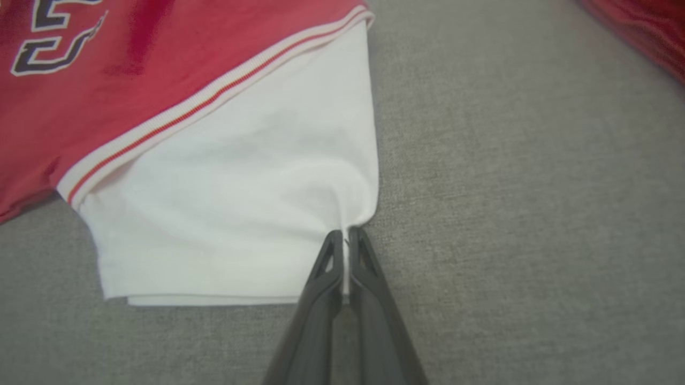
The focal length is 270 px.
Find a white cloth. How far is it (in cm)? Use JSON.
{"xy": [212, 215], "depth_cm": 10.1}
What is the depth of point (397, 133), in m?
0.100
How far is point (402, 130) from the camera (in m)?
0.100
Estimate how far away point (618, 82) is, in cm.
9.1
